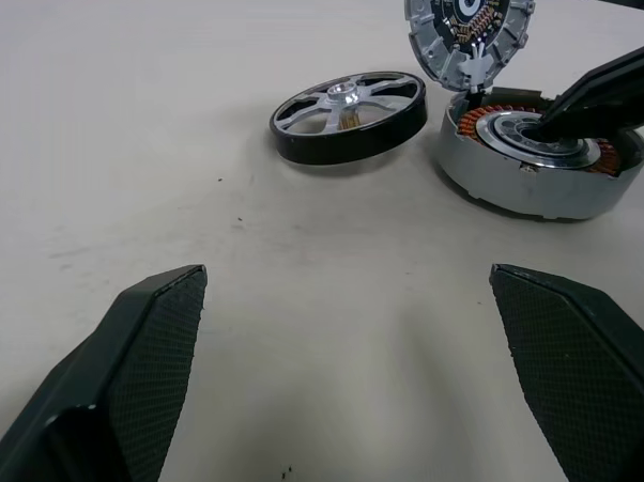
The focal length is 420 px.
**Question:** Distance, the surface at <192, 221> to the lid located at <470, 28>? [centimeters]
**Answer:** 17.9 centimeters.

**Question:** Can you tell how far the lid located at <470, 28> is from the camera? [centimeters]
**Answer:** 22.7 centimeters.

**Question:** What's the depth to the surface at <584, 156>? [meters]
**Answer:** 0.200 meters.

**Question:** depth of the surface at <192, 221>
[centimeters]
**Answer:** 18.4 centimeters.

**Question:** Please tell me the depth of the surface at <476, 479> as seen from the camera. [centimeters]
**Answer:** 10.8 centimeters.

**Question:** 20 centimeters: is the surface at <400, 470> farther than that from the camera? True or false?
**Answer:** False.

